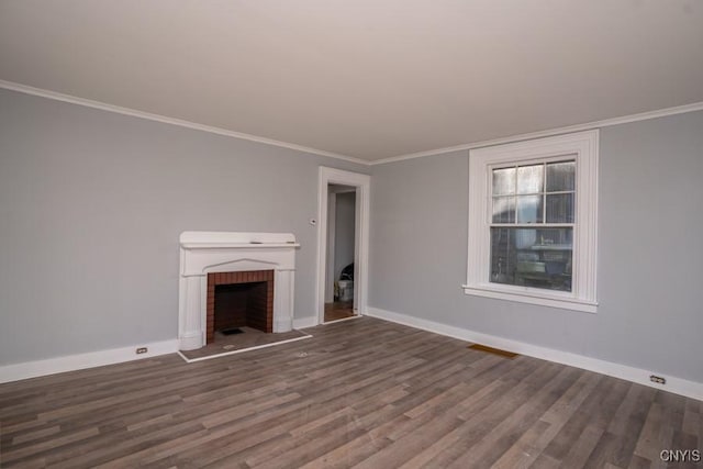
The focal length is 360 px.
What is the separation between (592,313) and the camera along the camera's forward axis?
12.2 ft

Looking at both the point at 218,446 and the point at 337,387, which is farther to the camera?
the point at 337,387

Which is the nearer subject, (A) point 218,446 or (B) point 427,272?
(A) point 218,446

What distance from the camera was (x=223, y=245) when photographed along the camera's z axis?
4254 mm

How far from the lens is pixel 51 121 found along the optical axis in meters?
3.32

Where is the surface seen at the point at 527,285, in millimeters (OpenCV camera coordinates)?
(2118, 607, 4344)

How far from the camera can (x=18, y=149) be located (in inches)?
125

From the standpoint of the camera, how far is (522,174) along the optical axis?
4387 mm

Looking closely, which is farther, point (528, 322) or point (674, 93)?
point (528, 322)

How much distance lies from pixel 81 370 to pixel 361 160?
443 centimetres

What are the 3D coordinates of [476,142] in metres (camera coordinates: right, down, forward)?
(1.59, -1.18, 4.61)

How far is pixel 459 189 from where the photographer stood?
4855mm

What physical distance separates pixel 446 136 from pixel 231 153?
2.65 m

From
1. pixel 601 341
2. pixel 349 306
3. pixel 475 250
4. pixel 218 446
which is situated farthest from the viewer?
pixel 349 306

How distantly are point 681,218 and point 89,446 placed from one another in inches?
195

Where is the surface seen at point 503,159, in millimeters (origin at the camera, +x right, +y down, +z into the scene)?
(1872, -919, 4449)

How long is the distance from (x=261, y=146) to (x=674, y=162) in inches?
173

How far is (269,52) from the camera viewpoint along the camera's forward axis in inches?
96.7

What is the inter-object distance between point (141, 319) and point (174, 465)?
2.14 m

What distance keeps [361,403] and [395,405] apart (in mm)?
274

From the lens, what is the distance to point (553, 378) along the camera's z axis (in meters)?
3.54

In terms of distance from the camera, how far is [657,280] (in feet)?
11.0

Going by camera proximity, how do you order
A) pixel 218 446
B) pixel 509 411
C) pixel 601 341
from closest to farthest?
pixel 218 446, pixel 509 411, pixel 601 341
